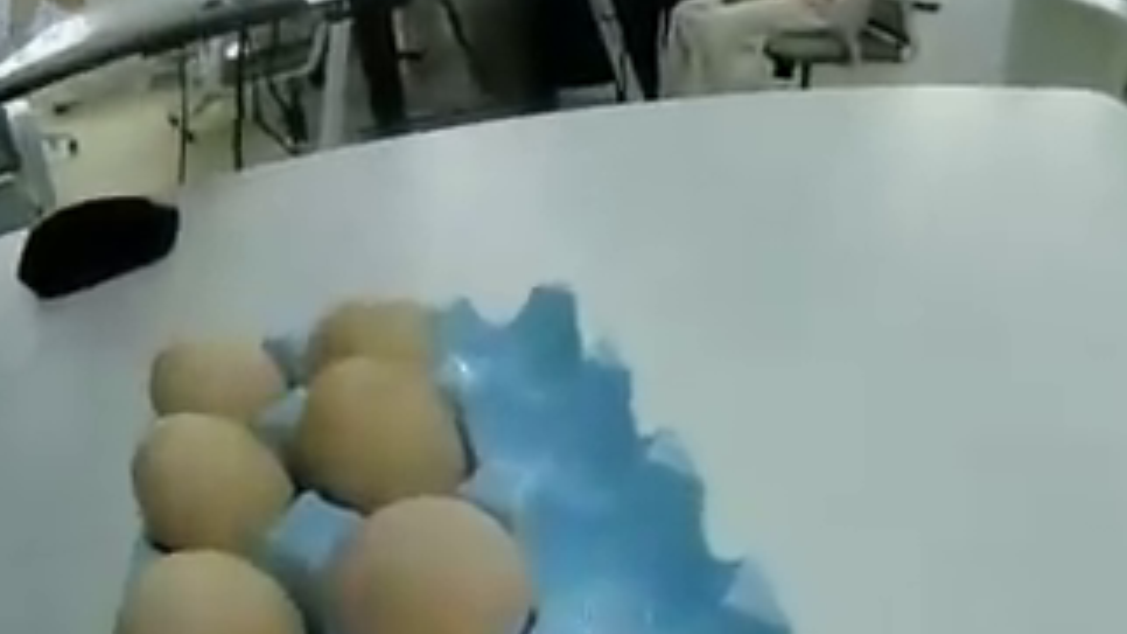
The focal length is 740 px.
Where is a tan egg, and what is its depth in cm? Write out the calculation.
Position in the image: (432, 579)
Opposite edges: (334, 613), (527, 565)
Size in pixels = √((527 - 334)² + (613 - 565)²) = 199 px
Physical size ≈ 4.0 cm
Depth = focal length · physical size / size in pixels = 740 · 4.0 / 199 = 14.9 cm
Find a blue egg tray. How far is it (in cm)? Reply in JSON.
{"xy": [652, 621], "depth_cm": 15.9}
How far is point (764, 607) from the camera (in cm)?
14.8
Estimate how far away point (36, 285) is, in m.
0.352
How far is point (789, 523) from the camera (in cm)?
20.6
